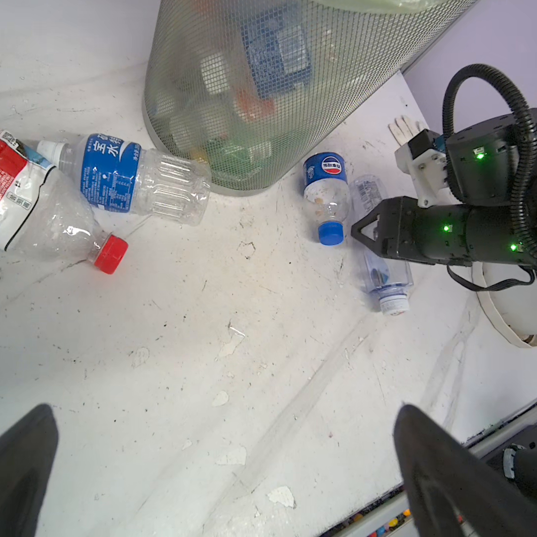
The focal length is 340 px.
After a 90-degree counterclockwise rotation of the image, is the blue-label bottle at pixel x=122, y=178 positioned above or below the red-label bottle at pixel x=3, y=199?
above

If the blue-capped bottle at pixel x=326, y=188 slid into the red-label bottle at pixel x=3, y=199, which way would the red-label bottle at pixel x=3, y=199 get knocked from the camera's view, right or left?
left

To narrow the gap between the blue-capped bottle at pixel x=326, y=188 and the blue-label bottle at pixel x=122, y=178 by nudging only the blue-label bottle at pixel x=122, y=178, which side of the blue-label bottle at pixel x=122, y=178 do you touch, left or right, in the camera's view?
left

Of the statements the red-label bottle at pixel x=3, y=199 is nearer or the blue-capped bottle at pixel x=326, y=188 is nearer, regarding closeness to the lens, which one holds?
the red-label bottle is nearer

